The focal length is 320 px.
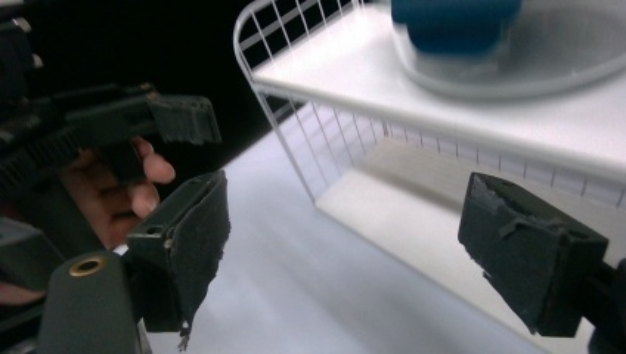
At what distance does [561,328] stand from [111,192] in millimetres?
240

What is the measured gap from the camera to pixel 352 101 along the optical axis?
21.1 centimetres

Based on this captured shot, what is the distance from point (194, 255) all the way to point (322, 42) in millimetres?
276

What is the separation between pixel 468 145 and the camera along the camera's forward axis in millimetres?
164

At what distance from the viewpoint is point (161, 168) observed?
20.3 centimetres

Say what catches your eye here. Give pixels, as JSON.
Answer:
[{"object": "bowl", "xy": [517, 70]}]

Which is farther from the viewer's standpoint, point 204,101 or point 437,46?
point 204,101

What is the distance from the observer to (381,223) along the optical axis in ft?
1.19

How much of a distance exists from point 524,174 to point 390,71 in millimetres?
229

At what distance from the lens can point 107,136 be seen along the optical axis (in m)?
0.17

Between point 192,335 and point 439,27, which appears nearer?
point 439,27

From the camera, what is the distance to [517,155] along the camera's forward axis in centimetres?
14.6

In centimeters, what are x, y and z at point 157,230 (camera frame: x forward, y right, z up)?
(6.8, -3.3, -1.2)

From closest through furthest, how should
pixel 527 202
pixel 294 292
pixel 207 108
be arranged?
pixel 527 202, pixel 207 108, pixel 294 292

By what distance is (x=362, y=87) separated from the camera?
215 millimetres

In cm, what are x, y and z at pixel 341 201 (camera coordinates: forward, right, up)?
(40.7, 3.7, -3.1)

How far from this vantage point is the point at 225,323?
35.3 centimetres

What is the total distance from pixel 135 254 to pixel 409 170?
37.5 cm
